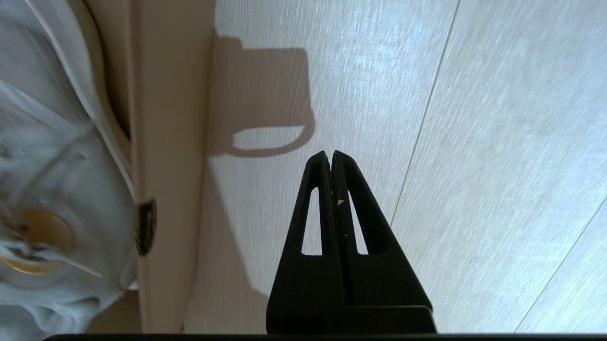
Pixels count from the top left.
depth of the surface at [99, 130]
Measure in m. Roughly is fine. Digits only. 0.20
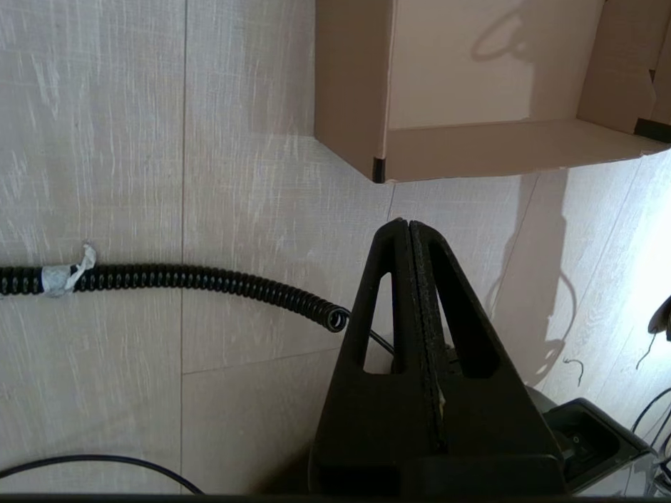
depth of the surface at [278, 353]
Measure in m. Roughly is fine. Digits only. 0.49
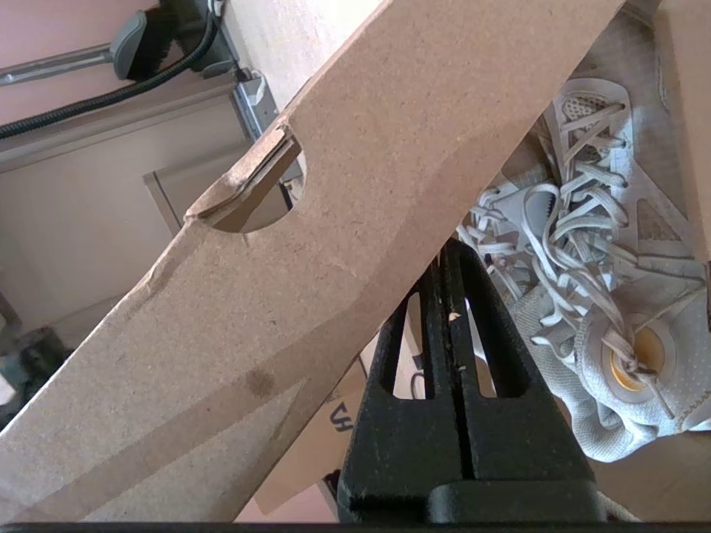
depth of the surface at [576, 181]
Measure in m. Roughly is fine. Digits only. 0.24
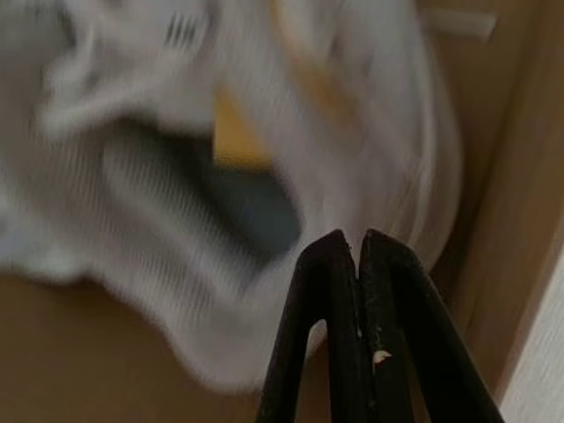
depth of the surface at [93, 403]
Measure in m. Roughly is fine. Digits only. 0.21
